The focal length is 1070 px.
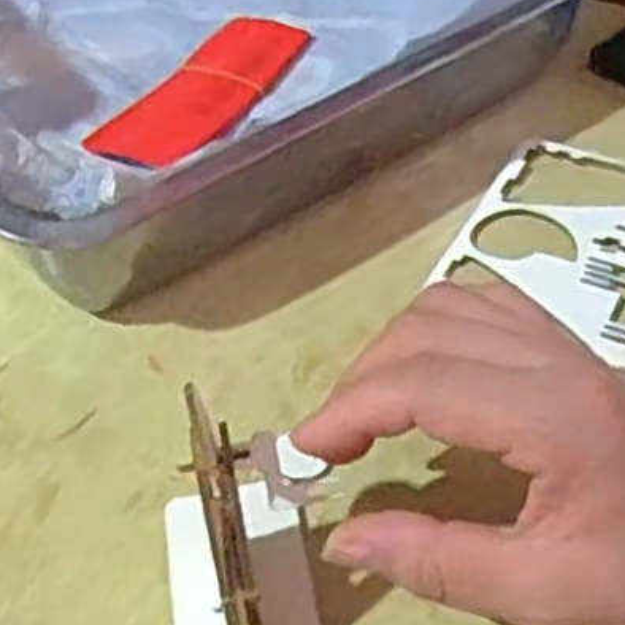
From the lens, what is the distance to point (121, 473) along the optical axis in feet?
1.297

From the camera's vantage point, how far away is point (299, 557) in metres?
0.361

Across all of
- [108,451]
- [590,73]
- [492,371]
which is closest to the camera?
[492,371]

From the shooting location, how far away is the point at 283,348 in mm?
438

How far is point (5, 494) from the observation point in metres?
0.394

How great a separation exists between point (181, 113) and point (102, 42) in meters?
0.101

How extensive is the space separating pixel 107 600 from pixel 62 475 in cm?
5.6

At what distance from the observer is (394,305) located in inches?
17.87

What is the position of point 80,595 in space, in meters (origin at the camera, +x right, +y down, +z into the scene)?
(-0.076, 0.092, 0.362)

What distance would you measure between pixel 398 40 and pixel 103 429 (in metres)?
0.286

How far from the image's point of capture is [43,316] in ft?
1.492

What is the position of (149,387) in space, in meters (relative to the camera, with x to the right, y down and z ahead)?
(-0.064, 0.029, 0.425)

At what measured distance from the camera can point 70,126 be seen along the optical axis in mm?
541

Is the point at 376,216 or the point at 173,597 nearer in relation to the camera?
the point at 173,597

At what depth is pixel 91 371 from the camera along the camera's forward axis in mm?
433

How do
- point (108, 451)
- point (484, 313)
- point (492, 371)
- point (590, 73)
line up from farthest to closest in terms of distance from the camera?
point (590, 73), point (108, 451), point (484, 313), point (492, 371)

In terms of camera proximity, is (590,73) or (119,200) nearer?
(119,200)

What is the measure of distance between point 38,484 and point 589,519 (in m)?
0.202

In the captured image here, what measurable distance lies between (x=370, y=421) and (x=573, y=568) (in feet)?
0.223

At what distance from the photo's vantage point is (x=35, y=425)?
415 mm

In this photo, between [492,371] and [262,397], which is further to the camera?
[262,397]

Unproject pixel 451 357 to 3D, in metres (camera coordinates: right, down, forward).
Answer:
(0.040, 0.013, 0.307)

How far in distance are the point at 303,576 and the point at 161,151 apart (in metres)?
0.239
